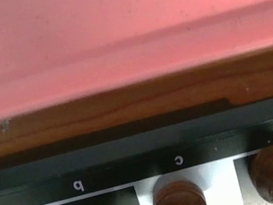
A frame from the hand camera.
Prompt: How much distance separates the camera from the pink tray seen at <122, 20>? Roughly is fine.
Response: 11 cm.

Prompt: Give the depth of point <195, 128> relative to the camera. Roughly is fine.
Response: About 10 cm from the camera.

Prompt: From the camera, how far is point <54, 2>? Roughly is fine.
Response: Around 11 cm.

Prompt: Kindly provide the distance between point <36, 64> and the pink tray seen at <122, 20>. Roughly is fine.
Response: Straight line: 3 cm.

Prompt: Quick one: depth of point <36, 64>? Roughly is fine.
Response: It's 12 cm away.

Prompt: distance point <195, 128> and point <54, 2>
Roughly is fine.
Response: 6 cm

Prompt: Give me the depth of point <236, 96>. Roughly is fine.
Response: 12 cm, roughly.

